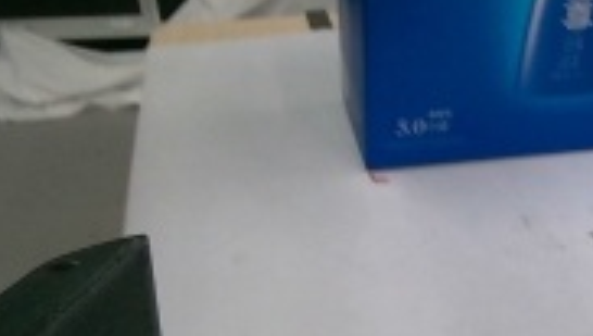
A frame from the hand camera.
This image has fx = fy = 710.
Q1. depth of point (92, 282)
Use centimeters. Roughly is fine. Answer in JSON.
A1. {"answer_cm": 8}

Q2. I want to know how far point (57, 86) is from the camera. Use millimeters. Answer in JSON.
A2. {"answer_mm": 1933}

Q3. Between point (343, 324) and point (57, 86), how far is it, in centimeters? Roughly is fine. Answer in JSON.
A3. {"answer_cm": 173}

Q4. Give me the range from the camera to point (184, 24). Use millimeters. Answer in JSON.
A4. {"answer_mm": 649}

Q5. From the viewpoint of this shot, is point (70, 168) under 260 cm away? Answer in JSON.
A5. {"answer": true}

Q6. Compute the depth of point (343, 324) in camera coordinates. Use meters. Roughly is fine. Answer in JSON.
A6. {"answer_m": 0.34}

